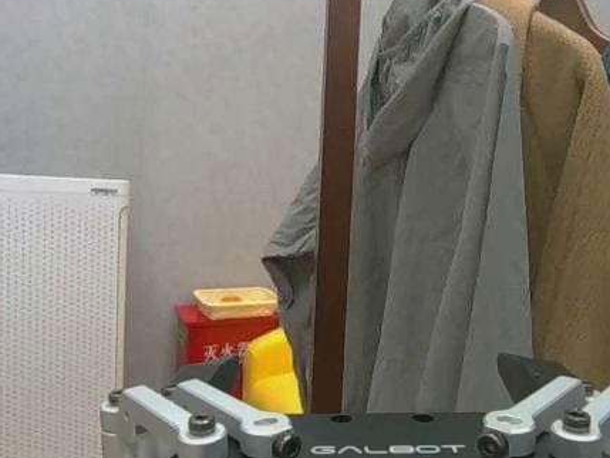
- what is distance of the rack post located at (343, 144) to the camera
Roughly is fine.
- About 2 feet from the camera.
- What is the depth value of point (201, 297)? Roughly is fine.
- 7 feet or so.
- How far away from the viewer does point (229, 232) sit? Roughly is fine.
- About 7 feet.
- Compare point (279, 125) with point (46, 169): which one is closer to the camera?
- Point (46, 169) sits closer.
